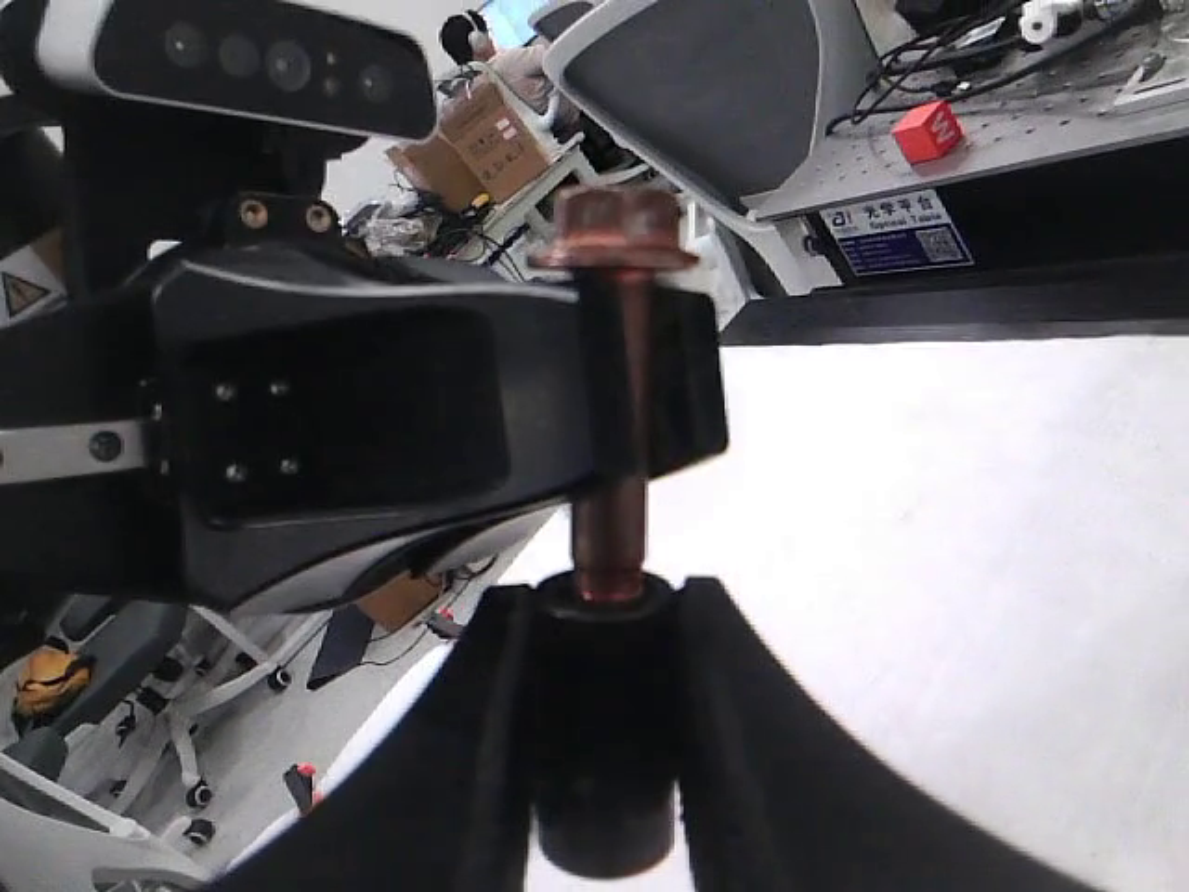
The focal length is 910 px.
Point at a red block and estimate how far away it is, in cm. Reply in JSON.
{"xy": [924, 131], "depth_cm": 65.3}
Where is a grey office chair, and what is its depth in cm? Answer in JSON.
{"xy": [706, 84], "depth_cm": 119.2}
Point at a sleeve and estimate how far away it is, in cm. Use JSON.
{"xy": [599, 746], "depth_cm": 10.6}
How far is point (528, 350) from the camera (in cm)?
10.8
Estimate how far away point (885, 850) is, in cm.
6.8
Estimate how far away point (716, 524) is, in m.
0.575
